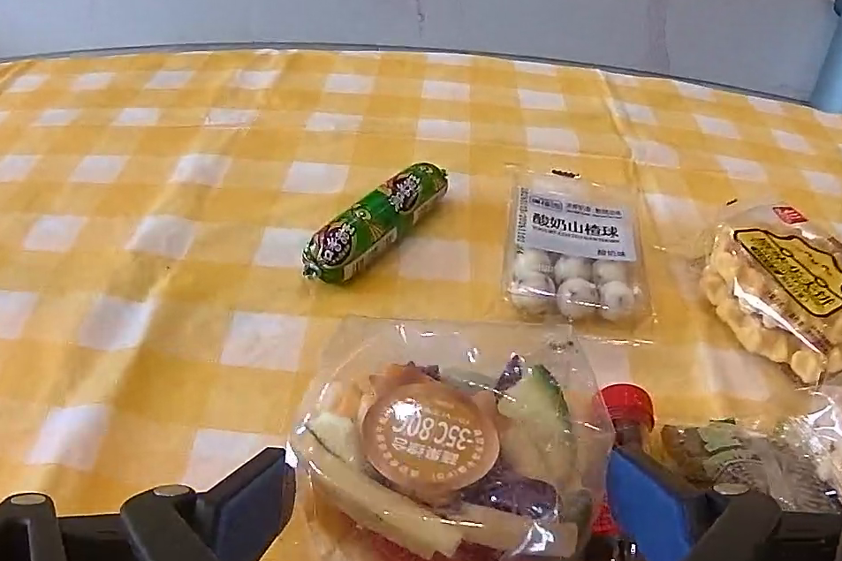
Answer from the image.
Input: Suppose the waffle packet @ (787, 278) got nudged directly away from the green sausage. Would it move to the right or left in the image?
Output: right
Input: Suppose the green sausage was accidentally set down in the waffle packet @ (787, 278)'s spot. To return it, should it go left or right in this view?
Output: left
